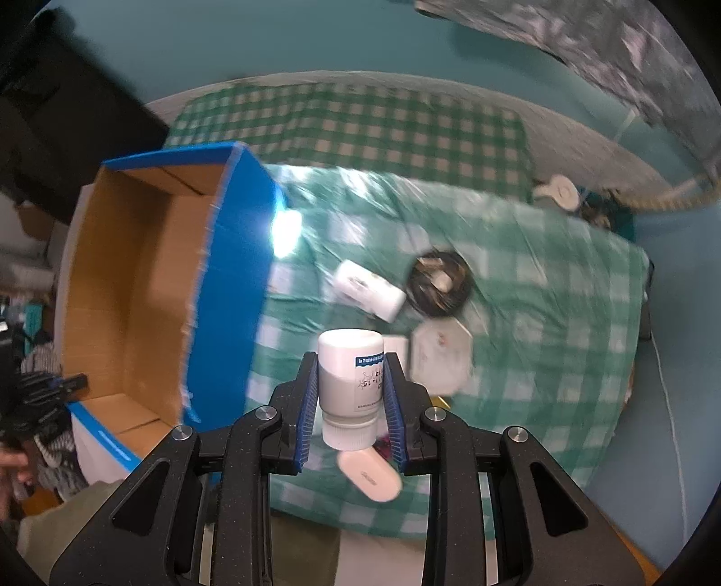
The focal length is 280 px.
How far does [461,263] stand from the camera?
224mm

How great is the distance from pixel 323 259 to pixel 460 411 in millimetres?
200

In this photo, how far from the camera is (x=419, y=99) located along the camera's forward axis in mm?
613

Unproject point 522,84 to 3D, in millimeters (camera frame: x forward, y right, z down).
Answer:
(461, 449, -538)

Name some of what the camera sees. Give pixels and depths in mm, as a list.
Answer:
- disc [442,282]: 222 mm
- box [135,289]: 302 mm
- bottle [370,295]: 228 mm
- worktop [563,325]: 225 mm

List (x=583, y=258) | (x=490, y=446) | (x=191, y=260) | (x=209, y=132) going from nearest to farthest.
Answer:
(x=490, y=446), (x=583, y=258), (x=191, y=260), (x=209, y=132)

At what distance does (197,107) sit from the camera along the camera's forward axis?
733 mm

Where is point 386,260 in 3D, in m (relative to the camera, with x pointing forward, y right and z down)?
(0.260, 0.035, -0.029)

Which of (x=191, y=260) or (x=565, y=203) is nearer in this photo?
(x=191, y=260)

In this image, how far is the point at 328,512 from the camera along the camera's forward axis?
237mm

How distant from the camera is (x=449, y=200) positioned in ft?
0.835

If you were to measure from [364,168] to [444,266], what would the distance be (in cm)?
49.4

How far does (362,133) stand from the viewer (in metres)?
0.637

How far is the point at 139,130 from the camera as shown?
786 millimetres

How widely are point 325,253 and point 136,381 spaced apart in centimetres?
32.1

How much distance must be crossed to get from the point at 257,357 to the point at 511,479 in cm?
25.8

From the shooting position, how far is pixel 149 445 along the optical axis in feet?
0.743
